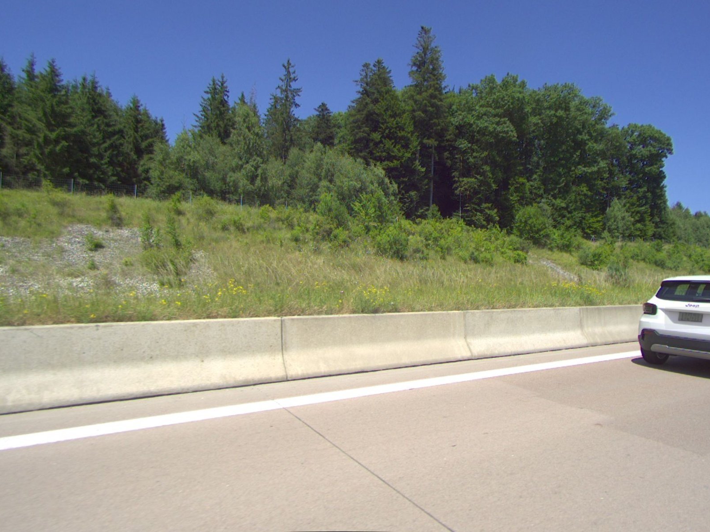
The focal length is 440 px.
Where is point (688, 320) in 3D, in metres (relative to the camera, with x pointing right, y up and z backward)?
(3.88, -0.61, -5.19)

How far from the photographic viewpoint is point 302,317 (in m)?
6.24

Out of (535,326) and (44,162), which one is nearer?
(535,326)

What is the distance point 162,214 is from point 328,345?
29.3 m

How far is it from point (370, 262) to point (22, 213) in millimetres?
26372

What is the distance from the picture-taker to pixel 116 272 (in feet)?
89.8

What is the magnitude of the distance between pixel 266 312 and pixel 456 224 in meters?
49.9

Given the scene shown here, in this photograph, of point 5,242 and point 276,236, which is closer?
point 5,242

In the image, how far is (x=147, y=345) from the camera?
16.9ft

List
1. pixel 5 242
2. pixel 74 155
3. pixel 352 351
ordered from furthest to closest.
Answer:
pixel 74 155
pixel 5 242
pixel 352 351

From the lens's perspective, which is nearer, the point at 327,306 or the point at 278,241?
the point at 327,306

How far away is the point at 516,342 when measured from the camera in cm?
846

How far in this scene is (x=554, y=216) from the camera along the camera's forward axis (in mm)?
78879

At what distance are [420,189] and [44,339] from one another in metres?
69.8

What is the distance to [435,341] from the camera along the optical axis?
7.50 m

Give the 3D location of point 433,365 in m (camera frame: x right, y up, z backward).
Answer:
(1.24, -1.51, -6.94)

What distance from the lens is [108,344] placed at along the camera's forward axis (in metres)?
4.91

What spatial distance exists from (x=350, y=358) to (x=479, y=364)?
2.17m

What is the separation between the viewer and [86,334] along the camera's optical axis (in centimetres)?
479

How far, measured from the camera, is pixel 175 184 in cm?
4469

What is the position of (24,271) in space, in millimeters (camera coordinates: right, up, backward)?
(-18995, -324, -24586)

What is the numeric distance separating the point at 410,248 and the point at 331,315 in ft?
129

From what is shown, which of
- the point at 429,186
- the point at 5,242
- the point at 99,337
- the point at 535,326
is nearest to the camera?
the point at 99,337
